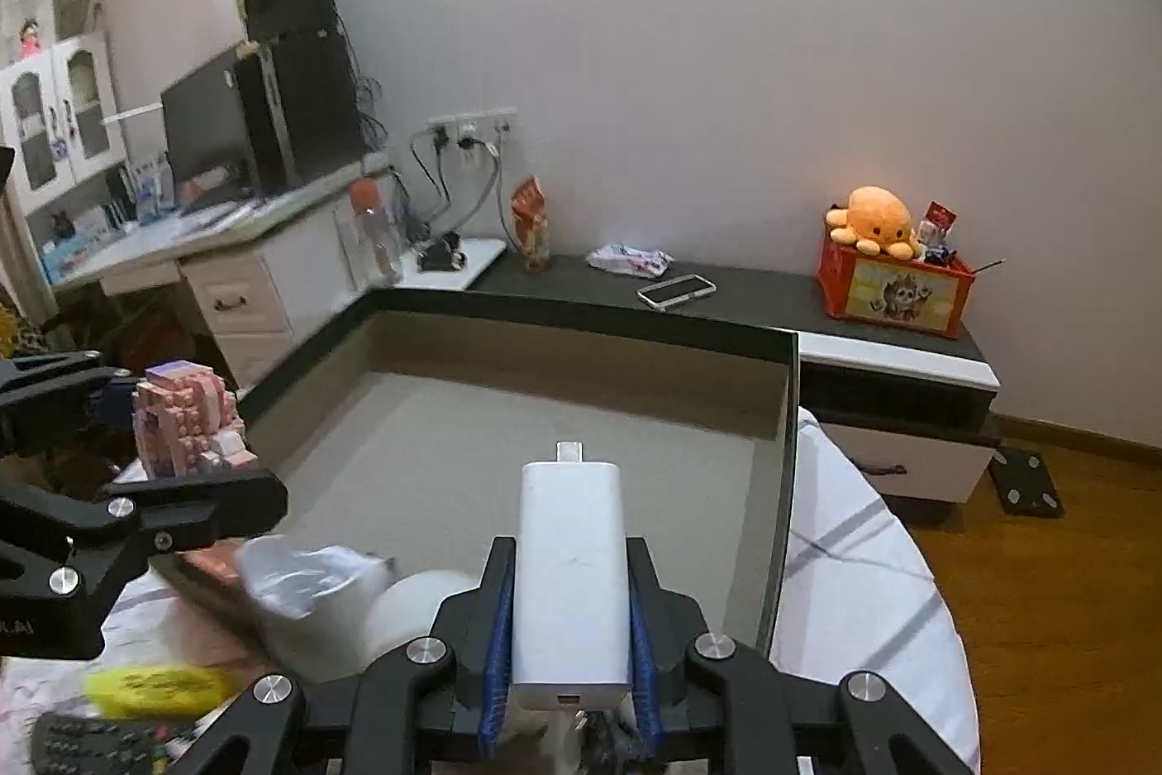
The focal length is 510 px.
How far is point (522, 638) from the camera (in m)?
0.08
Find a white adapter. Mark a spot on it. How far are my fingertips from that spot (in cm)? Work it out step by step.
Where the fingertips would meet: at (569, 567), depth: about 12.9 cm
White adapter: at (573, 581), depth: about 9.2 cm
Ahead = object depth - fingertip depth = 9.2 - 12.9 = -3.7 cm
Right of the fingertips: about 0.0 cm
Down from the fingertips: about -0.8 cm
Distance = sqrt(ahead^2 + right^2 + down^2) = sqrt((-3.7)^2 + 0.0^2 + (-0.8)^2) = 3.8 cm
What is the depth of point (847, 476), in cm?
23.9
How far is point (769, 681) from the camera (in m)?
0.07
